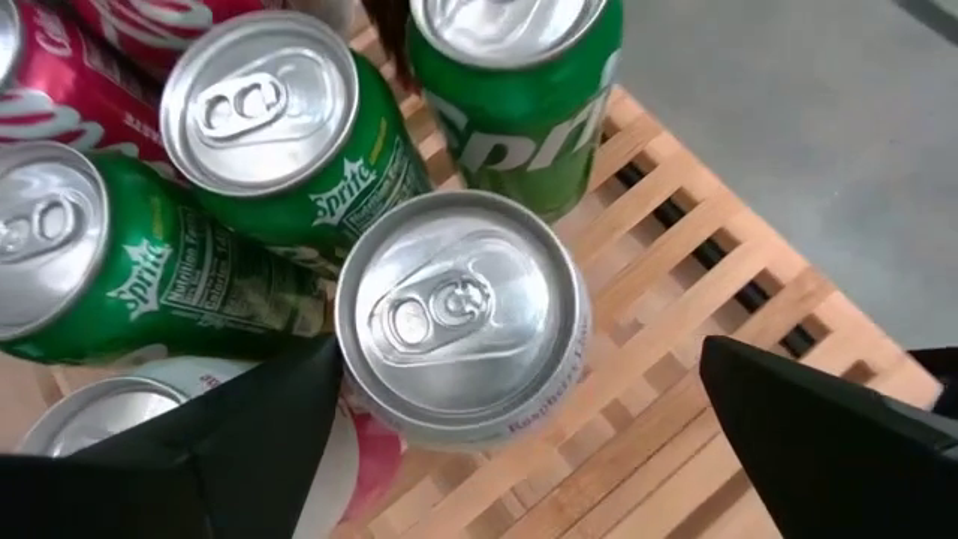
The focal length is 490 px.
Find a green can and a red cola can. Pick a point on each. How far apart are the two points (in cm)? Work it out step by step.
Green can: at (514, 60), depth ~ 12.4 cm
Red cola can: at (78, 104), depth ~ 15.4 cm
Offset across the image ~ 13.9 cm
Depth offset = 15.4 - 12.4 = 3.0 cm
Straight-line distance = sqrt(offset across the image**2 + depth offset**2) = sqrt(13.9**2 + 3.0**2) = 14.2 cm
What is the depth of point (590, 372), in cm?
22.2
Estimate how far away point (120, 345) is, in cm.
13.6
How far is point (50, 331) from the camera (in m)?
0.12
